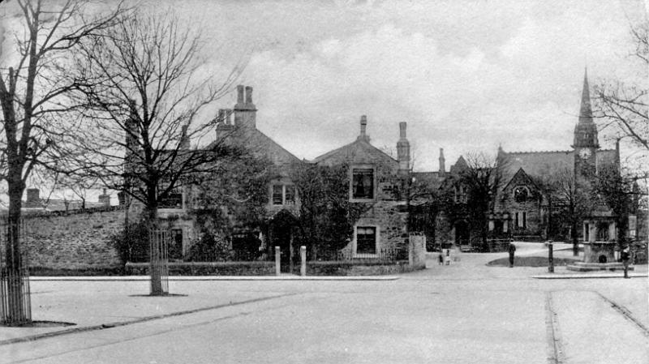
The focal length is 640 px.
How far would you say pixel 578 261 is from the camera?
25.2 meters

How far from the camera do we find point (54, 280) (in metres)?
22.5

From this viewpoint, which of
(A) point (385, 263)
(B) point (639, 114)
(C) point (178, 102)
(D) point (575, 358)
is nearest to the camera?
(D) point (575, 358)

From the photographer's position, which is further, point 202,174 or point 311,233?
point 311,233

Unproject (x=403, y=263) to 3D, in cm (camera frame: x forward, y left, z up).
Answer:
(2666, -332, -340)

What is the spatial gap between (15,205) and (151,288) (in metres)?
5.99

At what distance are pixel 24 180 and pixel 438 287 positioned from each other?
12.7 m

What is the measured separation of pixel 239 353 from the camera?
8523 millimetres

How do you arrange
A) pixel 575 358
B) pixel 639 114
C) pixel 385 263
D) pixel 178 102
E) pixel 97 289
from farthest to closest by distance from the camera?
pixel 385 263 → pixel 97 289 → pixel 178 102 → pixel 639 114 → pixel 575 358

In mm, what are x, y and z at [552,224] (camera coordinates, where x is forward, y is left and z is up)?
(17406, -6255, -1178)

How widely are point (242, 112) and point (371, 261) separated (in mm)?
12443

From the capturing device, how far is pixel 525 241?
17.3 meters

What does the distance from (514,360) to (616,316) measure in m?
3.98

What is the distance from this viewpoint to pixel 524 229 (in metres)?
17.3

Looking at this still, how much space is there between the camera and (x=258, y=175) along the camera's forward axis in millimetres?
27406

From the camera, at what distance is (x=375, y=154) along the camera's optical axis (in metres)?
28.3

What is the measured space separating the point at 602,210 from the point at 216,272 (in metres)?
14.5

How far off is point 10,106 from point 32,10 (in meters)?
1.71

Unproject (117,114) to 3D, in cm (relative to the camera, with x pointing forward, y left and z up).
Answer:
(1427, 465, 151)

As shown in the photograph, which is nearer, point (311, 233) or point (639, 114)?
point (639, 114)

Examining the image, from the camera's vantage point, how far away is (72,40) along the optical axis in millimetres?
12125

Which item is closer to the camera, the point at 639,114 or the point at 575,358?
the point at 575,358

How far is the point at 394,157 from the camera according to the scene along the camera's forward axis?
28.4 m
